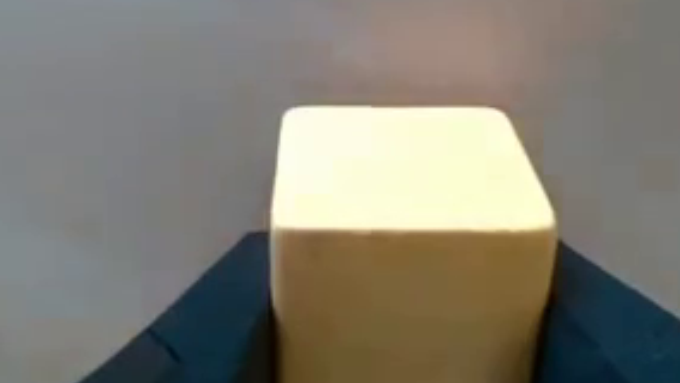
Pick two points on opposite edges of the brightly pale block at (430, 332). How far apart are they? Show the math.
Real span ~ 2.7 cm
Edges: (278, 332), (537, 332)
Span in pixels = 537 - 278 = 259 px
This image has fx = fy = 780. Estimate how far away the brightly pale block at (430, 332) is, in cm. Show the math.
Distance from the camera = focal length * real span / span in pixels = 780 * 2.7 / 259 = 8.1 cm
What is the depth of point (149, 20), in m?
0.12
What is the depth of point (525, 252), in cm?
7.7
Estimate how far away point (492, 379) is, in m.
0.08
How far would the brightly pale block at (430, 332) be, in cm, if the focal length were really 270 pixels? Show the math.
Distance from the camera = focal length * real span / span in pixels = 270 * 2.7 / 259 = 2.8 cm
